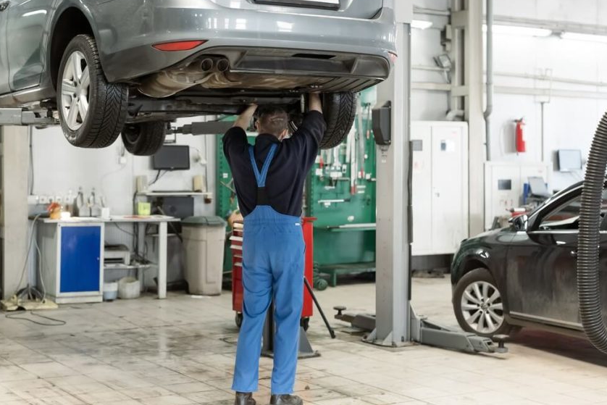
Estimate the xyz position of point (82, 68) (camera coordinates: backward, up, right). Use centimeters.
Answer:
(-425, 68, -112)

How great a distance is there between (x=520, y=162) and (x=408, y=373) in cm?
695

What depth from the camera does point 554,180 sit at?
1346 cm

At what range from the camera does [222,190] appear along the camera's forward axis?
10.9 meters

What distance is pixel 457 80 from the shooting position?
41.0ft

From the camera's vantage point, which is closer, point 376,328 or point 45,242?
point 376,328

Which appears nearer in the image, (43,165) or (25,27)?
(25,27)

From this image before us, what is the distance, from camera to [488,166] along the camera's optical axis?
40.2 ft

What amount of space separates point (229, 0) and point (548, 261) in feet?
12.6

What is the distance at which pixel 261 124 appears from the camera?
506 centimetres

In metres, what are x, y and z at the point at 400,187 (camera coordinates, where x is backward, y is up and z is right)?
(-7.15, 0.13, 0.82)

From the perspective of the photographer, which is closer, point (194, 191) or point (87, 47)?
point (87, 47)

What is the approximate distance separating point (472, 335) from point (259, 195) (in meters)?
2.83

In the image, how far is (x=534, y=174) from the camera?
12.5 metres

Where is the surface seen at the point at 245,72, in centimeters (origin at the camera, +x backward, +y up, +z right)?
(-384, 59, -26)

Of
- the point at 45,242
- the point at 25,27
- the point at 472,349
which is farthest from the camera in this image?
the point at 45,242

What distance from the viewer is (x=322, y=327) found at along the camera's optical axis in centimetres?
811

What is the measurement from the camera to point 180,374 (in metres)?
6.10

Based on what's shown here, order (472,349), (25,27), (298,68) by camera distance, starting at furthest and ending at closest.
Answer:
(472,349)
(25,27)
(298,68)

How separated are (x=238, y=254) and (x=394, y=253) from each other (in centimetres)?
133

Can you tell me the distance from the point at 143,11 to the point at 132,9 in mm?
93

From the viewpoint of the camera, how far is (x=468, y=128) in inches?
482

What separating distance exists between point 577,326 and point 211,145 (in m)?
5.87
